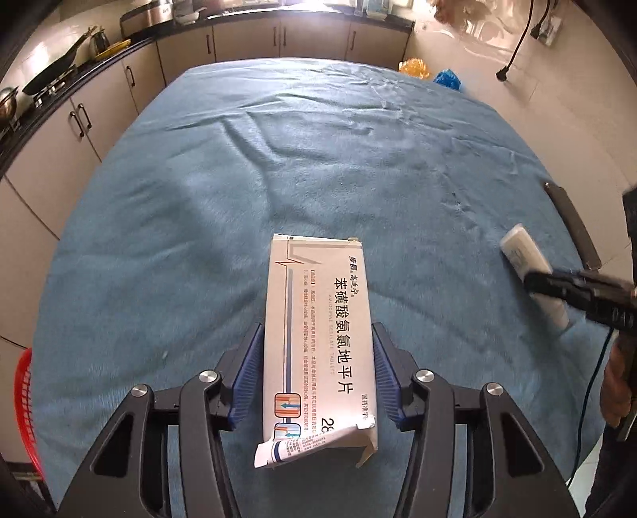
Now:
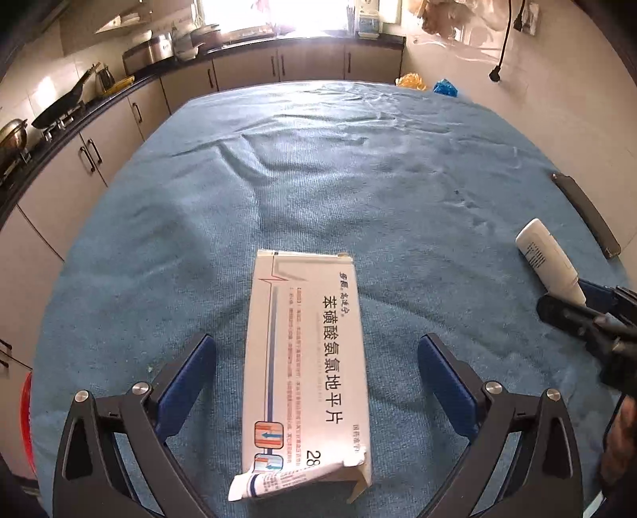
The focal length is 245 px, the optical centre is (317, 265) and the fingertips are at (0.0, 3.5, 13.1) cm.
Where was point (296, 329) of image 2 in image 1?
[310, 308]
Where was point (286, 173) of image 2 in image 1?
[293, 159]
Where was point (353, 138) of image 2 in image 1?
[359, 127]
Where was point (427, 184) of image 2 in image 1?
[428, 184]
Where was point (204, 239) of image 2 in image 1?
[213, 224]
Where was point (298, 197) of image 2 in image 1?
[306, 186]
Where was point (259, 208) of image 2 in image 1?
[267, 195]
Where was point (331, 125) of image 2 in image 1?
[338, 111]
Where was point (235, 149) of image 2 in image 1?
[240, 127]
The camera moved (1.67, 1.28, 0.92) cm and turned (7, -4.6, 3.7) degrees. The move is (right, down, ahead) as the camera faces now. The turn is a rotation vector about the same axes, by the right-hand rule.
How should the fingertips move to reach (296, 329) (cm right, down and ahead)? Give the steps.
Same point in image 1: (310, 308)
Lens distortion: small
Corrected for the turn = (310, 308) rotated by (-7, 4.6, -3.7) degrees = (334, 340)
Disparity in x = 334 - 296 = 38 px
Pixels from centre = 334 - 317 = 17 px
Depth = (focal length · move right - pixels from centre · move ahead) / disparity = (245 · 1.67 - 17 · 0.92) / 38 = (409.15 - 15.64) / 38 = 393.51 / 38 = 10.4 cm
Right of the camera = (x - centre x) · depth / focal length = (296 - 317) · 10.4 / 245 = -0.9 cm
Down from the camera = (y - centre y) · depth / focal length = (329 - 265) · 10.4 / 245 = 2.7 cm
Offset = (right, down, depth) - fingertips = (-0.9, 2.7, 10.4) - (0.0, 3.5, 13.1) = (-0.9, -0.8, -2.7) cm
Between the fingers? maybe
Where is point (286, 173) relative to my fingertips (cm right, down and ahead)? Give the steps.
Same point in image 1: (293, 159)
Lens distortion: small
Corrected for the turn = (293, 159) rotated by (-7, 4.6, -3.7) degrees = (308, 194)
Disparity in x = 308 - 286 = 22 px
Pixels from centre = 308 - 317 = -9 px
Depth = (focal length · move right - pixels from centre · move ahead) / disparity = (245 · 1.67 - (-9) · 0.92) / 22 = (409.15 - (-8.28)) / 22 = 417.43 / 22 = 19.0 cm
Right of the camera ≈ -2.5 cm
Down from the camera ≈ -7.5 cm
Offset = (right, down, depth) - fingertips = (-2.5, -7.5, 19.0) - (0.0, 3.5, 13.1) = (-2.5, -11.0, 5.9) cm
Between the fingers? no
